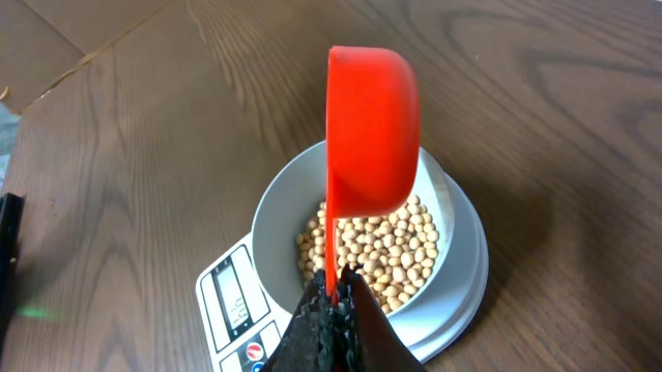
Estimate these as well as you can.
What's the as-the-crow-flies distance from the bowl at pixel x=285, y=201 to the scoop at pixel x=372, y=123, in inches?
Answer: Around 5.9 inches, point to point.
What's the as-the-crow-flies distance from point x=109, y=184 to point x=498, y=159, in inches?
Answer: Around 19.1 inches, point to point.
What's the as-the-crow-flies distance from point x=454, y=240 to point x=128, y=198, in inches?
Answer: Around 15.8 inches, point to point.
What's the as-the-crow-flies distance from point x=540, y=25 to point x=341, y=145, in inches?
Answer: Around 13.3 inches, point to point.
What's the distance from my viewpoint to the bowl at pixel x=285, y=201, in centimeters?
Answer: Around 23.0 centimeters.
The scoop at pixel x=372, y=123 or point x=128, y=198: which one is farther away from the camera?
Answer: point x=128, y=198
